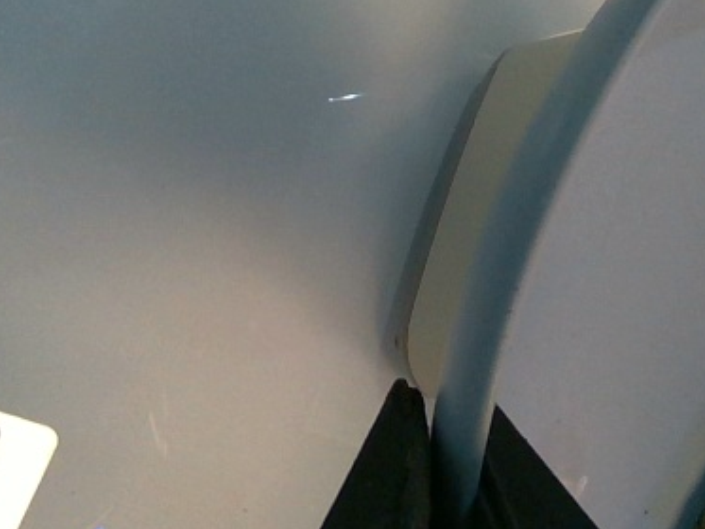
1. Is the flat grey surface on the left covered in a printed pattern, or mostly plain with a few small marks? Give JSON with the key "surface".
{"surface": "mostly plain with a few small marks"}
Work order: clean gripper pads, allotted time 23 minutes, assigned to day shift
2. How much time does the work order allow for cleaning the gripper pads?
The work order allows 23 minutes for cleaning the gripper pads.
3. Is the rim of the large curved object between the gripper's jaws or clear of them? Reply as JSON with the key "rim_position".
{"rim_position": "between the jaws"}
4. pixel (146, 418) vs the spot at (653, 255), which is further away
pixel (146, 418)
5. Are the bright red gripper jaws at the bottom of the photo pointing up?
They point up, but they're black.
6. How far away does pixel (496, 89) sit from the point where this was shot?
47.2 centimetres
